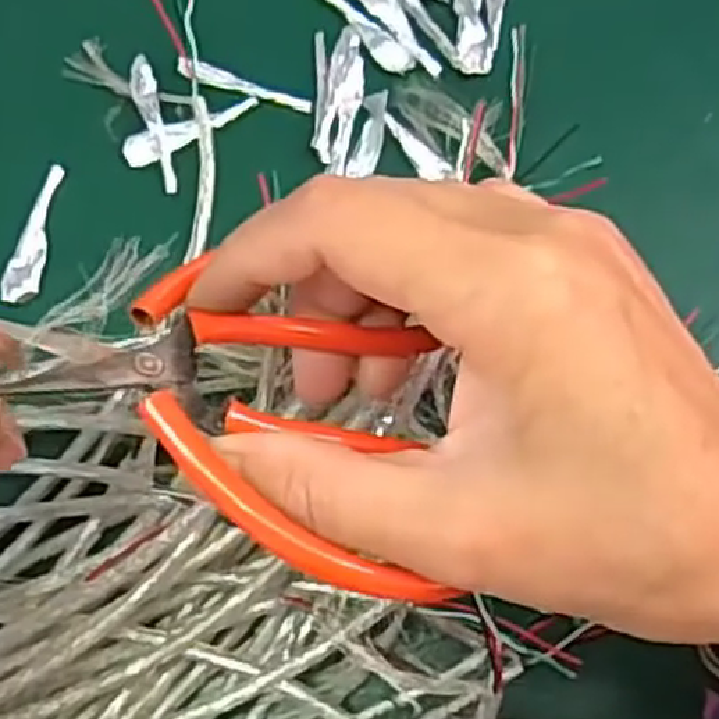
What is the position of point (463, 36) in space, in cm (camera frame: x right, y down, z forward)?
(3.4, -10.6, 34.5)

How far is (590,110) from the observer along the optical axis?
0.338 meters

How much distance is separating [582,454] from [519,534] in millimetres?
19

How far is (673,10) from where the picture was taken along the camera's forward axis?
34.7 cm

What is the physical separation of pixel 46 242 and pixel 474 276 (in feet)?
0.624

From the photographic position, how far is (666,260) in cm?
32.5

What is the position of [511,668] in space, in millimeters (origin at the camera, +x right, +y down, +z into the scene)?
(42, 86, 291)

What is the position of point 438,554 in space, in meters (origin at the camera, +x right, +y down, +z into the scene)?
(0.015, 0.036, 0.192)

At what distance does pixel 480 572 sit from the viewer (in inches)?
7.55

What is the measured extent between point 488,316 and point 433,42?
185mm

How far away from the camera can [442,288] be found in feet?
0.621

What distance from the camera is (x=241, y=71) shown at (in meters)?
0.346

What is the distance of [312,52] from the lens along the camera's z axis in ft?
1.137

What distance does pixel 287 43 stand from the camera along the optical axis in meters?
0.348

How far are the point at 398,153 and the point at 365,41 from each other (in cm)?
4.2

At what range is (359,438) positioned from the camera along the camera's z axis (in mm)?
210

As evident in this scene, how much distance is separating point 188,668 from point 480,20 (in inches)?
8.79

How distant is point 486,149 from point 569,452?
159 millimetres
